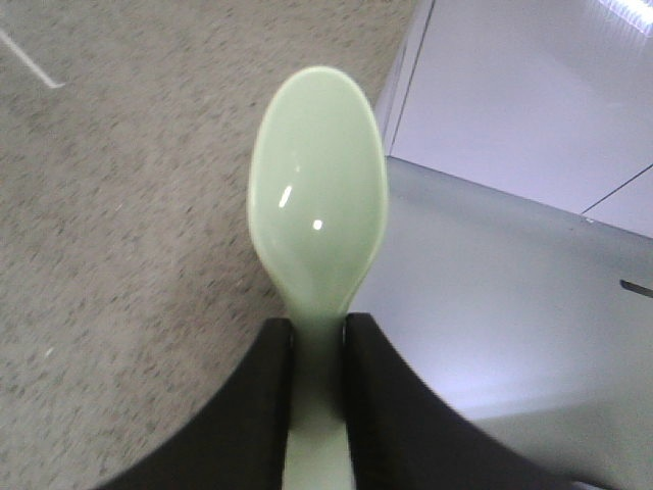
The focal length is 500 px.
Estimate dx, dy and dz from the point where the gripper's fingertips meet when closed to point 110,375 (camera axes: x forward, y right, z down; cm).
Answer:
(13.5, -10.3, 4.6)

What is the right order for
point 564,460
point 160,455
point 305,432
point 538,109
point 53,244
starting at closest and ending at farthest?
1. point 160,455
2. point 305,432
3. point 564,460
4. point 53,244
5. point 538,109

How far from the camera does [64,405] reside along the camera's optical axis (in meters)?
0.251

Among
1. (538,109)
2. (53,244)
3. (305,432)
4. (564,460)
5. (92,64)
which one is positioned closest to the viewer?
(305,432)

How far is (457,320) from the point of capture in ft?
0.905

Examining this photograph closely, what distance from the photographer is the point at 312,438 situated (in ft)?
0.357

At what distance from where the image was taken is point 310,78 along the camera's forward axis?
11.2 cm

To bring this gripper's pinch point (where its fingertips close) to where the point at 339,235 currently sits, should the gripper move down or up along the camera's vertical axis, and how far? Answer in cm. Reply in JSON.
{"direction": "up", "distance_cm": 2.7}

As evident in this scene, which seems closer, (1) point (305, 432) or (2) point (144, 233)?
(1) point (305, 432)

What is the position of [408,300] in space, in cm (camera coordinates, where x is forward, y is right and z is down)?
(27.8, 5.1, 4.2)

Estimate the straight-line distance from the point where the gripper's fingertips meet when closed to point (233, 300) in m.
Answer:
0.153

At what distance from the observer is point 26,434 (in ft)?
0.811

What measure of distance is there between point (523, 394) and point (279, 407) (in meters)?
0.218

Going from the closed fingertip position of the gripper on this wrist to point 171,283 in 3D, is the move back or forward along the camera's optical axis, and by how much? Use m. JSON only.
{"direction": "forward", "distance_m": 0.151}

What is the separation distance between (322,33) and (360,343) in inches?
10.62

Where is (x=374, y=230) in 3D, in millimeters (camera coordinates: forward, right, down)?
(115, 14, 1)

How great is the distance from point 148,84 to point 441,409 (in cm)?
29.0

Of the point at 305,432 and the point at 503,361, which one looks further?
the point at 503,361

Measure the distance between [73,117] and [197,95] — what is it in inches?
2.95

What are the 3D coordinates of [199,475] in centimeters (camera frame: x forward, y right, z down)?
(6.1, -1.4, 3.0)

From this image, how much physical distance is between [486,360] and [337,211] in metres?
0.189

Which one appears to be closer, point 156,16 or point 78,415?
point 78,415

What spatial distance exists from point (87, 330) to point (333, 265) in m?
0.197

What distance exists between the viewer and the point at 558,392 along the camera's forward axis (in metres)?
0.262

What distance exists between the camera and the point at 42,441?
0.246 metres

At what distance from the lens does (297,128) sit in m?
0.115

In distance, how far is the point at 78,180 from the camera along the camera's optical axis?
0.963 ft
